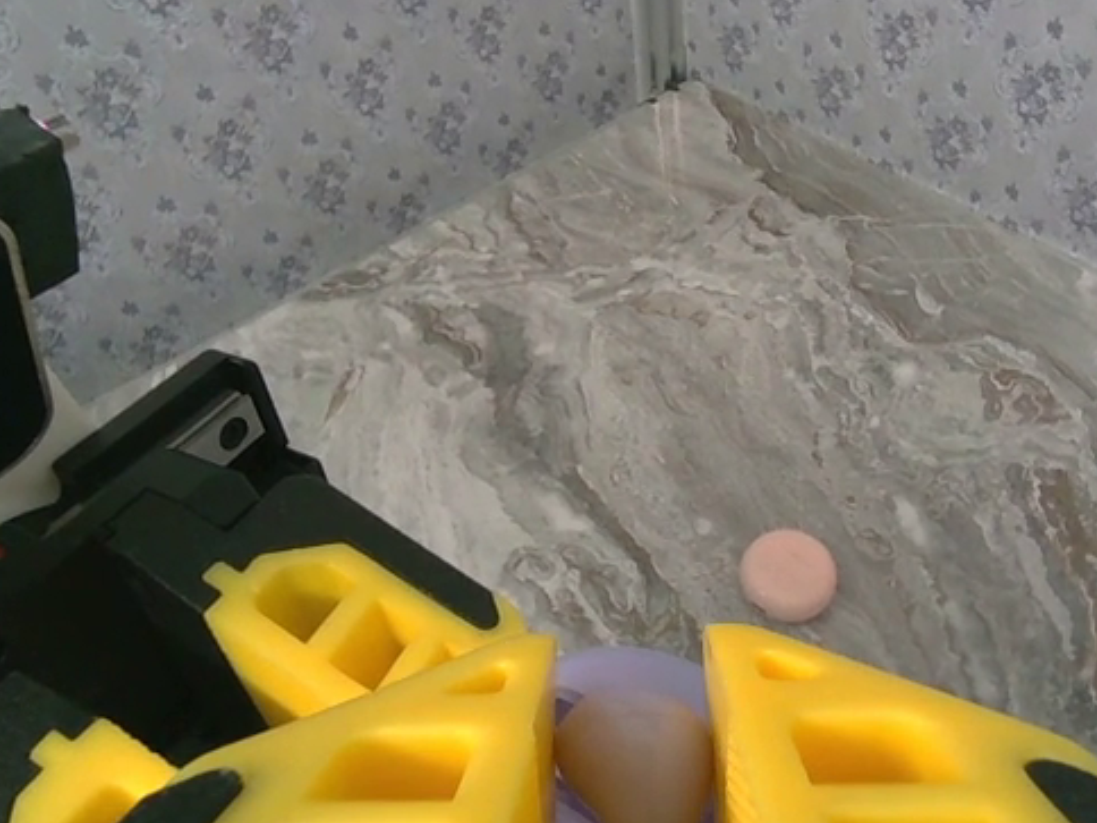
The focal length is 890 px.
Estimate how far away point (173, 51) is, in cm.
59.2
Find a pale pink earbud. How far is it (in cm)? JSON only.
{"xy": [631, 762], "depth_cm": 8.4}
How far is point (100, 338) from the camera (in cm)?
65.9
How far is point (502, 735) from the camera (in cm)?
6.9
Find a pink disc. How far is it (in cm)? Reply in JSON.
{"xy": [787, 574], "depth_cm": 45.4}
